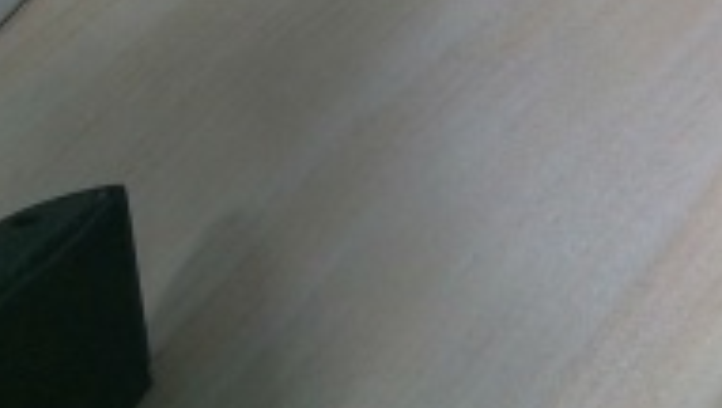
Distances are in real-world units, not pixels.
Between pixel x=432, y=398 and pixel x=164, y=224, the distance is 41 millimeters.
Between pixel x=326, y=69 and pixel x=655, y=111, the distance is 46 millimeters.
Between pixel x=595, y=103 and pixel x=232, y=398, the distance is 61 millimeters.
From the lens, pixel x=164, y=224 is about 109 millimeters away.
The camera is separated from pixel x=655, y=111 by 109 millimeters.
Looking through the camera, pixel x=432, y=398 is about 97 millimeters away.
